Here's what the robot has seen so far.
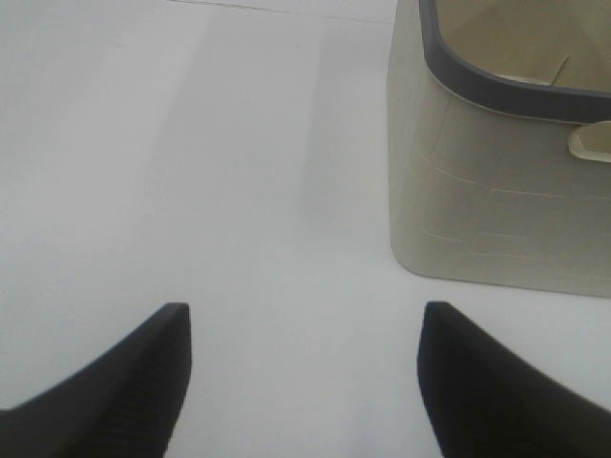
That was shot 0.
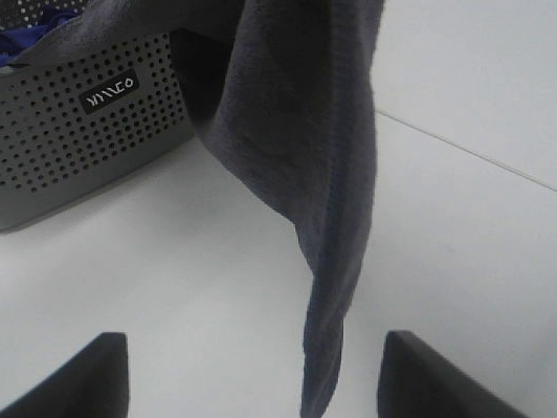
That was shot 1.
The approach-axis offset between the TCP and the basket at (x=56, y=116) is 36cm.
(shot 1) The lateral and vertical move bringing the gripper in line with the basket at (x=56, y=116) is 16cm to the left and 0cm up.
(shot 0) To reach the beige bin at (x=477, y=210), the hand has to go right.
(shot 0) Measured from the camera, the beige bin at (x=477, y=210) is 34cm away.
